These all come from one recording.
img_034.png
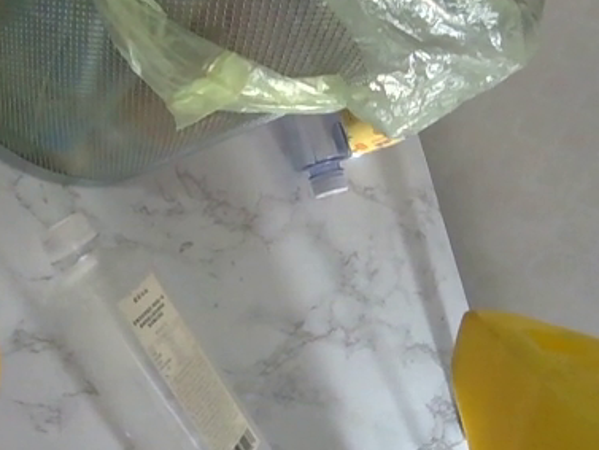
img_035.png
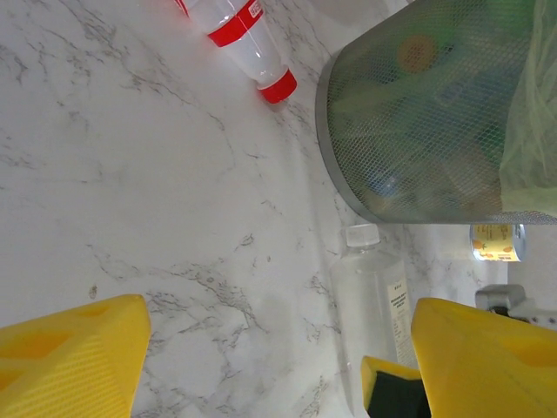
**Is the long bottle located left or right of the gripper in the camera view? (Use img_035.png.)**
right

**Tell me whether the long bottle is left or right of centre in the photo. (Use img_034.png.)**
left

